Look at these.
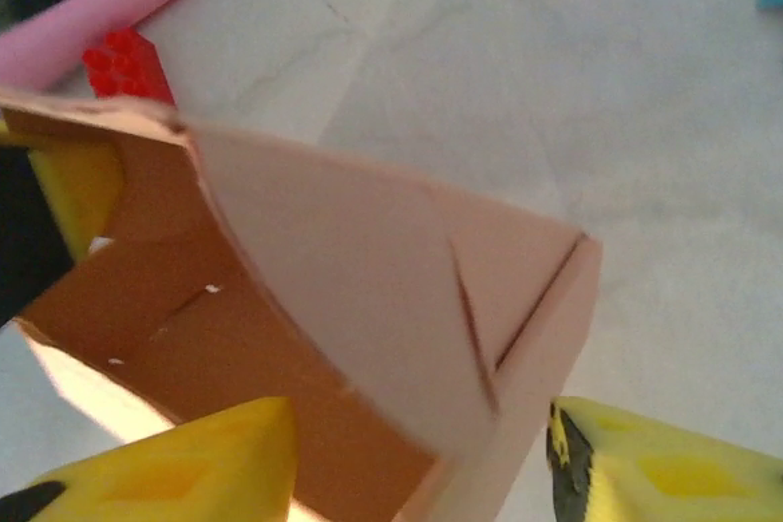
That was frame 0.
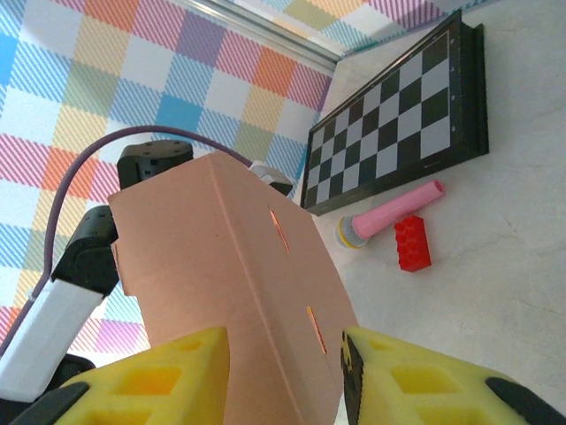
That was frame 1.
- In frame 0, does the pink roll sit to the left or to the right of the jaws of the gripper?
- left
